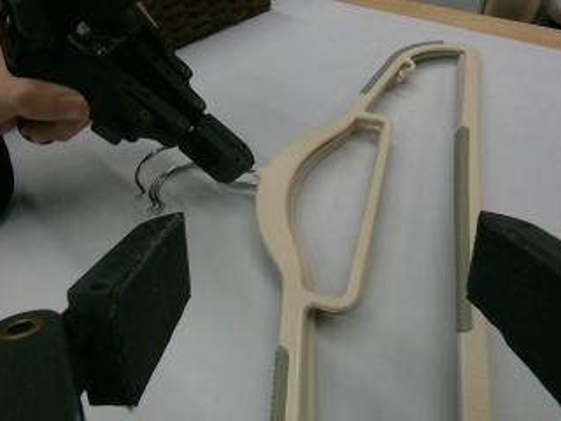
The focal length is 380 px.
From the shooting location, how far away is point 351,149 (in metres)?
0.27

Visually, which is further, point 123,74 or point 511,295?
point 123,74

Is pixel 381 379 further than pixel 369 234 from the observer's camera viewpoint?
No

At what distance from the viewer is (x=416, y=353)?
167 millimetres

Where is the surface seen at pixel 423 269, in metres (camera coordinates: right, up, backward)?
(0.074, -0.031, -0.195)

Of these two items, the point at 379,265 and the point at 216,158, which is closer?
the point at 379,265

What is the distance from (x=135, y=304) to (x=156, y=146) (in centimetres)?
25.0

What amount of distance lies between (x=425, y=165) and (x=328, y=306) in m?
0.12

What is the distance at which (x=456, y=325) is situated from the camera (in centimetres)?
17.0

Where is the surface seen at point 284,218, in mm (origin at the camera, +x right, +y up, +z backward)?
(3, -5, -224)

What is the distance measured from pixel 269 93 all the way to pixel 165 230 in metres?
0.27

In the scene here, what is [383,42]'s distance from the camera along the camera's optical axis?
37.8 centimetres

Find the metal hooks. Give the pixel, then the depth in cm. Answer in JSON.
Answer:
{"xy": [160, 179], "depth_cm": 27.1}

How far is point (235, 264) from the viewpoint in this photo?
21.3cm

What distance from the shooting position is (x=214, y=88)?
0.35m

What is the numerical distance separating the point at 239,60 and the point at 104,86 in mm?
223

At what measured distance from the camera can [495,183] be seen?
0.23 m

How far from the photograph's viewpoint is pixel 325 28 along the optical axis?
419 millimetres
